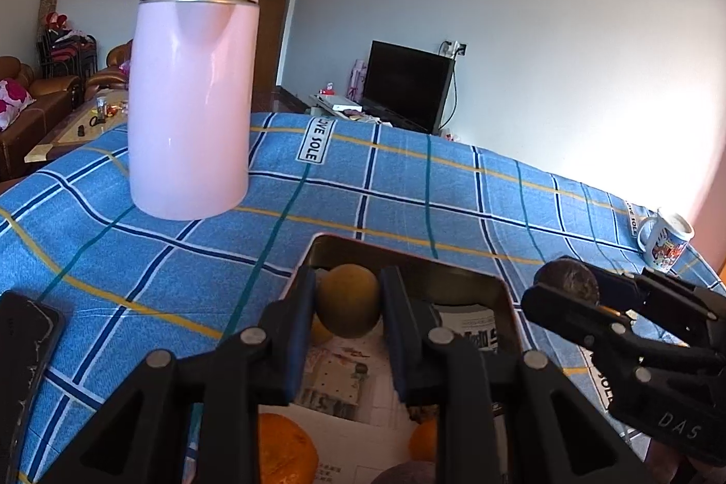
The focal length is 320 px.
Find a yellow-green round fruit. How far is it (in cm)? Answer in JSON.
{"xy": [347, 301], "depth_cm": 10.4}
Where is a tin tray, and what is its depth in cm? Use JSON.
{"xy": [408, 257], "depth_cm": 22.2}
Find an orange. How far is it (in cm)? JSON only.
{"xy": [284, 458], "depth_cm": 9.4}
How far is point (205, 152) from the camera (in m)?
0.265
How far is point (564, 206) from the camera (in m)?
0.424
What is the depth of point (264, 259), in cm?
25.2
